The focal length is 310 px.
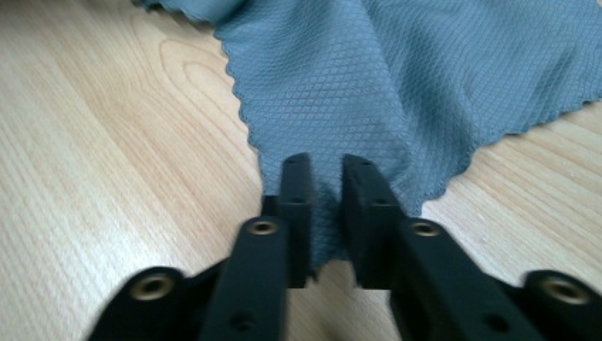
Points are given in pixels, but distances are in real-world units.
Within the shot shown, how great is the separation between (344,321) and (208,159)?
0.076m

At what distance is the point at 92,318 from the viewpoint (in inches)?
3.76

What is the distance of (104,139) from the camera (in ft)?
0.416

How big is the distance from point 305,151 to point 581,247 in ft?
0.329

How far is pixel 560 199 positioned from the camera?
0.114m

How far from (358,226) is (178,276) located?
1.69 inches

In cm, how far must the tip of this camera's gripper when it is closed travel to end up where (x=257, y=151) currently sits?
2.8

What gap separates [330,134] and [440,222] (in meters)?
0.050

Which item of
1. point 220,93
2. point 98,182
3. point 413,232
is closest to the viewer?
point 413,232

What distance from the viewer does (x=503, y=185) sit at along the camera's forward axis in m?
0.117

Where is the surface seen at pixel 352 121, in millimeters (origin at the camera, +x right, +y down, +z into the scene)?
(19, -18, 112)

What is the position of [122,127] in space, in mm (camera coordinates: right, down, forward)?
(-75, -18, 130)

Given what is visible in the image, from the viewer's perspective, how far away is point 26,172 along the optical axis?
0.392 feet

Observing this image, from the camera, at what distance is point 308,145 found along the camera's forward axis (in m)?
0.110

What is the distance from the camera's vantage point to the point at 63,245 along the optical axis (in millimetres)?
106

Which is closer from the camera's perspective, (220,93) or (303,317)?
(303,317)

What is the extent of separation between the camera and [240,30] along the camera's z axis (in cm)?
15.6

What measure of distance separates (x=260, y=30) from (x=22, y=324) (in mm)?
149

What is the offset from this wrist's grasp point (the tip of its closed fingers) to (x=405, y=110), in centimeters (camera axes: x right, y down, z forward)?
(3.2, -3.0, 0.8)

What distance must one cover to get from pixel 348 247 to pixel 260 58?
0.102m

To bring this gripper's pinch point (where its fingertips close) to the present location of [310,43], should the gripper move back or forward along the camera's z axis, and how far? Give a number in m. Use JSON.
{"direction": "forward", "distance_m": 0.020}

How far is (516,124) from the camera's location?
0.130m

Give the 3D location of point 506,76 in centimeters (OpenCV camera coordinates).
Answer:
(9.7, -4.5, 14.5)

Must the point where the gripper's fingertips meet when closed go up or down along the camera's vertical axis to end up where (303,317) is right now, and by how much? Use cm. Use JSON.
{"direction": "down", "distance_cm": 3.9}

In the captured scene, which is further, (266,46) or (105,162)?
(266,46)

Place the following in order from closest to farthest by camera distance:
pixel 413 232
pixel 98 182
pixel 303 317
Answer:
pixel 413 232 < pixel 303 317 < pixel 98 182
